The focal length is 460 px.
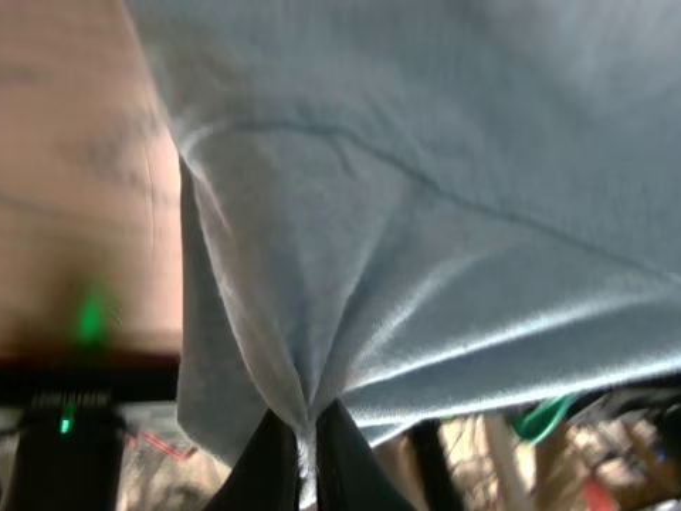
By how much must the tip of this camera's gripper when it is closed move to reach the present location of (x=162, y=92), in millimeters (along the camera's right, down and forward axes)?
(-55, -91, 63)

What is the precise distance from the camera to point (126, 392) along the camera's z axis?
0.28m

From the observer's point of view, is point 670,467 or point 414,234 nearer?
point 414,234

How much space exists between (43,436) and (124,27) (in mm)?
246

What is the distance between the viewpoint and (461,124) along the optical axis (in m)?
0.18

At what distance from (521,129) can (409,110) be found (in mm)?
49

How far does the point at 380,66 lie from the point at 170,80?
0.07m

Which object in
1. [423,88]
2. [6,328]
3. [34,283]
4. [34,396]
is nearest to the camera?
[423,88]

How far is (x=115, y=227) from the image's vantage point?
0.666 feet

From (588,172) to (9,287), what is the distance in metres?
0.28

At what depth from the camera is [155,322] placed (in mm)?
261

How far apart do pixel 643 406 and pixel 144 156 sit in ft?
1.45

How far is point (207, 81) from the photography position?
0.16 m

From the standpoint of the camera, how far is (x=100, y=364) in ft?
0.93

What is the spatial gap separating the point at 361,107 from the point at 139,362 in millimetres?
219

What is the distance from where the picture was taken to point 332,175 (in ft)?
0.57

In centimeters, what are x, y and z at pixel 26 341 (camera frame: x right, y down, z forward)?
(-18.4, 5.0, 25.5)

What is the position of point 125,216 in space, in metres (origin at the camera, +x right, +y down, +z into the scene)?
(-0.096, -0.017, 0.199)

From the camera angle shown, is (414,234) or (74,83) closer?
(74,83)

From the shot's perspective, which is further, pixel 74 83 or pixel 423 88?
pixel 423 88

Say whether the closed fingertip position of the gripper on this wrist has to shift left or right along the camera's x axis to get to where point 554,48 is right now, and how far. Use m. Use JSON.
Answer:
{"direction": "right", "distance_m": 0.086}

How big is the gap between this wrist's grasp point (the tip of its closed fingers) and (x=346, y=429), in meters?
0.02

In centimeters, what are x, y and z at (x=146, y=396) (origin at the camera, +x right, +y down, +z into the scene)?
(-12.4, 9.0, 28.6)

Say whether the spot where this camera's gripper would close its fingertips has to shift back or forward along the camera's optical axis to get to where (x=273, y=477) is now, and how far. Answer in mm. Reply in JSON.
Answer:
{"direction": "back", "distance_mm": 33}

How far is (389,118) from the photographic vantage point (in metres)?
0.18

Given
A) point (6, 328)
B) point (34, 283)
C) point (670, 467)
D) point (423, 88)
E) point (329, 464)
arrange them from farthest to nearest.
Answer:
point (670, 467) > point (6, 328) > point (34, 283) > point (423, 88) > point (329, 464)

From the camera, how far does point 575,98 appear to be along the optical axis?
0.625 ft
